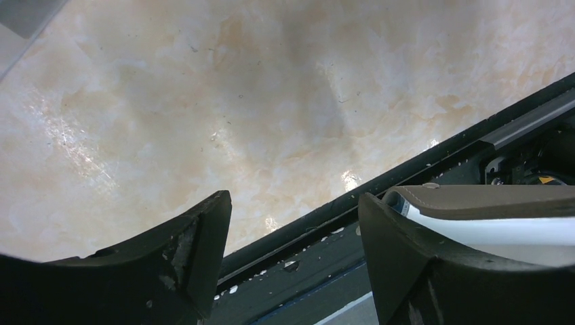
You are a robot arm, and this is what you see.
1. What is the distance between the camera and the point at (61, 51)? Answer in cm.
Approximately 18.0 centimetres.
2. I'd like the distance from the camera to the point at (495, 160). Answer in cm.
Its depth is about 34.0 centimetres.
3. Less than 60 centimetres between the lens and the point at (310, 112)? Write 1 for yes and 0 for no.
1
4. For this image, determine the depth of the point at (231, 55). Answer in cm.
Maybe 21.3 centimetres.
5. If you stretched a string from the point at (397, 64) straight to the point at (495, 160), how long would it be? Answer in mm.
It's about 187 millimetres.
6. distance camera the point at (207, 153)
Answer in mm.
It's about 237 millimetres away.
